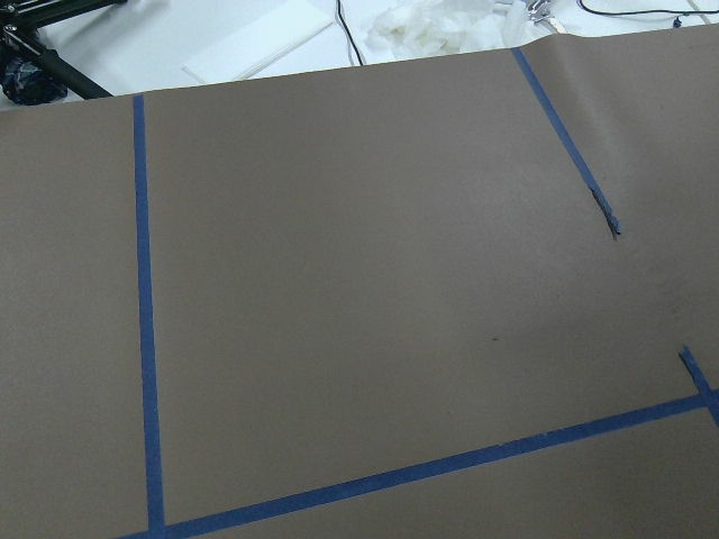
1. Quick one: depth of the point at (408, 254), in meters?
0.441
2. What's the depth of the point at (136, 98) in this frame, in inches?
20.1
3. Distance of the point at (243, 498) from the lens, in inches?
13.6
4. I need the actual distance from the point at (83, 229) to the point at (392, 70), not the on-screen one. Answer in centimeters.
33.7
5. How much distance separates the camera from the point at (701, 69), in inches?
22.5
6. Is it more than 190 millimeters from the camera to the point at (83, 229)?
yes
